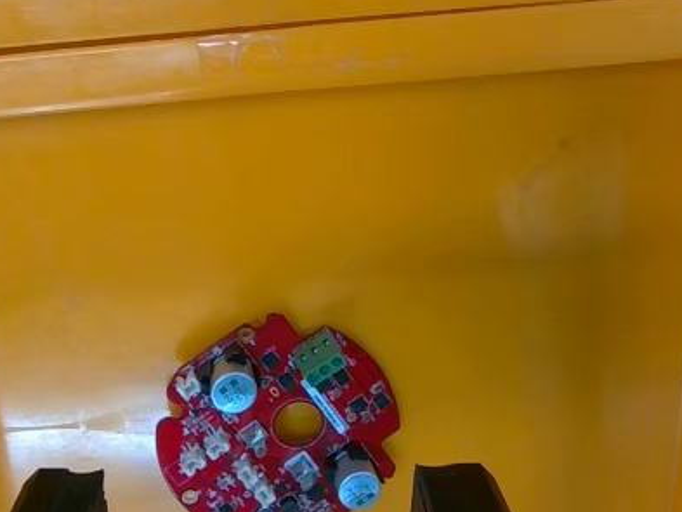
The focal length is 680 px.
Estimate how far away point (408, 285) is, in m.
0.248
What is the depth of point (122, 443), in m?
0.270
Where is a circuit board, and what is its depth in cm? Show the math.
Position in the image: (278, 452)
Endpoints: (181, 502), (378, 366)
Size in pixels = sqrt((378 - 181)^2 + (502 - 366)^2) = 239 px
True size ≈ 9.0 cm
Depth = focal length * true size / size in pixels = 680 * 9.0 / 239 = 25.6 cm
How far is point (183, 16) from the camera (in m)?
0.155
